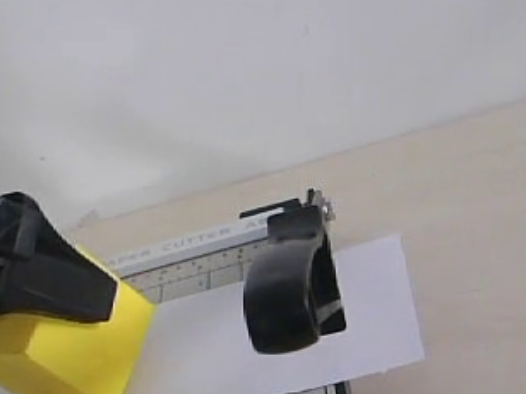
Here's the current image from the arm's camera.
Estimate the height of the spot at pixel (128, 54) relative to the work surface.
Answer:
approximately 12.2 centimetres
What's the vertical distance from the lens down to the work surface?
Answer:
approximately 30.1 centimetres
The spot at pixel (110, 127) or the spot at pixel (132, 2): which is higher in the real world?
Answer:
the spot at pixel (132, 2)
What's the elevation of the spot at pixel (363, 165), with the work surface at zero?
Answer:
approximately 0.0 centimetres
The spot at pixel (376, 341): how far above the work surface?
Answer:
approximately 3.8 centimetres
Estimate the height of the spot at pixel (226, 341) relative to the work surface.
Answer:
approximately 3.7 centimetres
